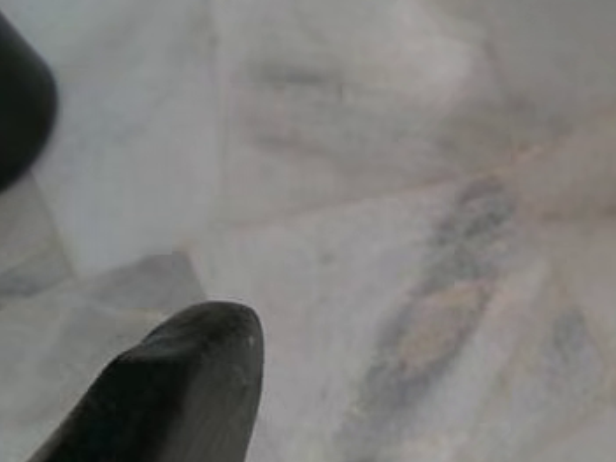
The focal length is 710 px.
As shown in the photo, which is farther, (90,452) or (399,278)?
(399,278)

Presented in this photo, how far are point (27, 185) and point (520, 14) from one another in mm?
617

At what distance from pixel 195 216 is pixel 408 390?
12.13 inches

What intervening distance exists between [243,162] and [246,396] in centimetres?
73.2

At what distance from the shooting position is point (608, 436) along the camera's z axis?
616 mm

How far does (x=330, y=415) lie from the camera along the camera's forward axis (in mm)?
687

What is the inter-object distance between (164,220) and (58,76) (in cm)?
25.4

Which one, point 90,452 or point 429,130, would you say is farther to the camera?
point 429,130

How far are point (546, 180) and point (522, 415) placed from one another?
24.5 centimetres

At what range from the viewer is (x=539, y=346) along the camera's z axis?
0.66m

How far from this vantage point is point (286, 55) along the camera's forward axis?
33.65 inches

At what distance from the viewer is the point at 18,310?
33.33 inches

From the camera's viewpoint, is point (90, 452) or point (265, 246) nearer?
point (90, 452)

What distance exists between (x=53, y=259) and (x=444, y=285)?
0.45 m

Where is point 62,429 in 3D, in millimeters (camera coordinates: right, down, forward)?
(-21, 17, 63)

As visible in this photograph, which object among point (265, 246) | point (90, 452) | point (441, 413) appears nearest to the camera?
point (90, 452)

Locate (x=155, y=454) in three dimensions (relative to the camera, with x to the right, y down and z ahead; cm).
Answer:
(-1.4, 2.0, 6.4)

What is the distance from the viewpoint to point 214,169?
0.82m

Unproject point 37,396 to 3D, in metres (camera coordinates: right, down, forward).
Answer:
(-0.291, 0.179, 0.798)

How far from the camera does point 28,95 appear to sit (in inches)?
34.44

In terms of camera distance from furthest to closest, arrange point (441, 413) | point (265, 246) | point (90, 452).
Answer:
point (265, 246) > point (441, 413) > point (90, 452)

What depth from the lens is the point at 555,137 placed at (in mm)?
745

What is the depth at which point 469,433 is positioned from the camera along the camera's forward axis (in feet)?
2.12
